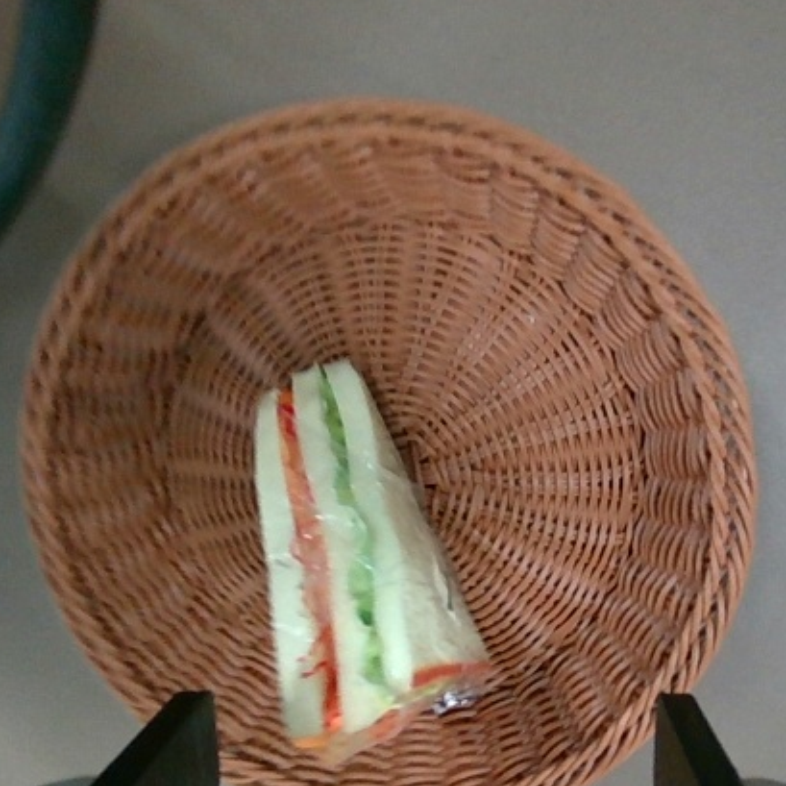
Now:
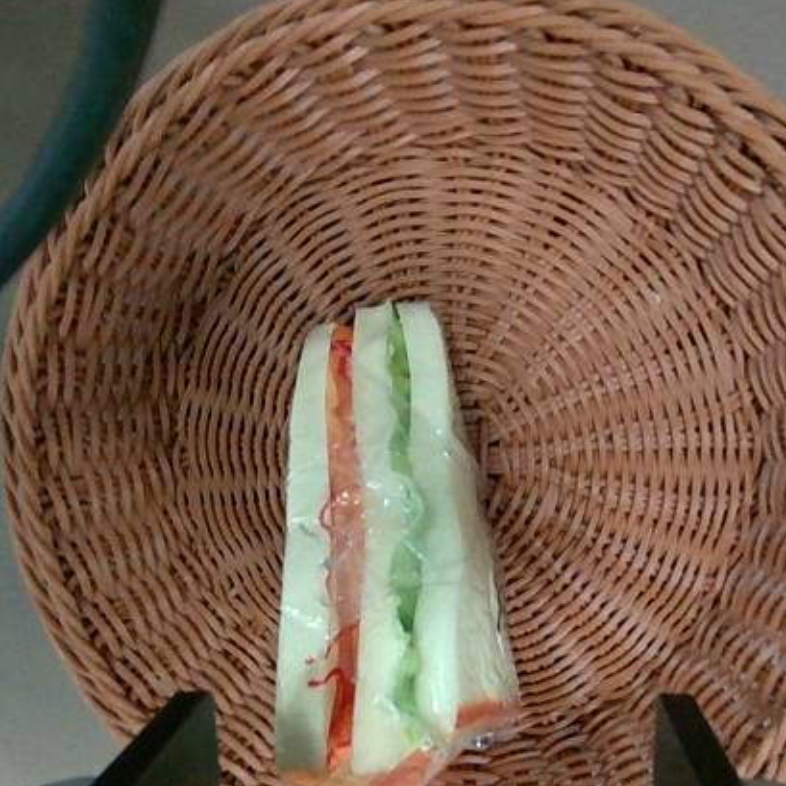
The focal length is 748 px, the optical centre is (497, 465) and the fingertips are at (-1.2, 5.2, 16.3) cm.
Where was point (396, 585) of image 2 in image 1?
[353, 592]
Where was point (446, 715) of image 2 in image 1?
[404, 679]
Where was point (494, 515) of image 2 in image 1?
[437, 517]
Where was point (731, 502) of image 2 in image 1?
[623, 470]
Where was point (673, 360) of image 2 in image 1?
[553, 366]
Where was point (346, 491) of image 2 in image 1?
[307, 526]
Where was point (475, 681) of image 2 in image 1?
[427, 651]
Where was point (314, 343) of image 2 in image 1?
[264, 408]
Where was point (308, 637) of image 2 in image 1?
[296, 642]
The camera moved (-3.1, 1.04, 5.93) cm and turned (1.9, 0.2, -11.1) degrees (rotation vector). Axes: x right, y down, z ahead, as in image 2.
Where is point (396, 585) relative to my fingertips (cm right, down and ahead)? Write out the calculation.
Match in image 1: (353, 592)
Lens distortion: small
Corrected for the turn = (353, 592) rotated by (-1.9, -0.2, 11.1) degrees = (325, 587)
Shift in x = 325 - 396 = -71 px
Pixels from centre = 325 - 497 = -172 px
Depth = (focal length * move right - pixels from centre * move ahead) / shift = (748 * (-3.1) - (-172) * 5.93) / (-71) = (-2318.8 - (-1019.96)) / (-71) = -1298.84 / (-71) = 18.3 cm
Right of the camera = (x - centre x) * depth / focal length = (396 - 497) * 18.3 / 748 = -2.5 cm
Down from the camera = (y - centre y) * depth / focal length = (585 - 465) * 18.3 / 748 = 2.9 cm
Offset = (right, down, depth) - fingertips = (-2.5, 2.9, 18.3) - (-1.2, 5.2, 16.3) = (-1.3, -2.3, 2.0) cm
Would the fingertips close on that exact spot? no
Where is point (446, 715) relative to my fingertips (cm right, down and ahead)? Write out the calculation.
Match in image 1: (404, 679)
Lens distortion: small
Corrected for the turn = (404, 679) rotated by (-1.9, -0.2, 11.1) degrees = (358, 684)
Shift in x = 358 - 446 = -88 px
Pixels from centre = 358 - 497 = -139 px
Depth = (focal length * move right - pixels from centre * move ahead) / shift = (748 * (-3.1) - (-139) * 5.93) / (-88) = (-2318.8 - (-824.27)) / (-88) = -1494.53 / (-88) = 17.0 cm
Right of the camera = (x - centre x) * depth / focal length = (446 - 497) * 17.0 / 748 = -1.2 cm
Down from the camera = (y - centre y) * depth / focal length = (715 - 465) * 17.0 / 748 = 5.7 cm
Offset = (right, down, depth) - fingertips = (-1.2, 5.7, 17.0) - (-1.2, 5.2, 16.3) = (0.0, 0.5, 0.7) cm
Would the fingertips close on that exact spot? maybe
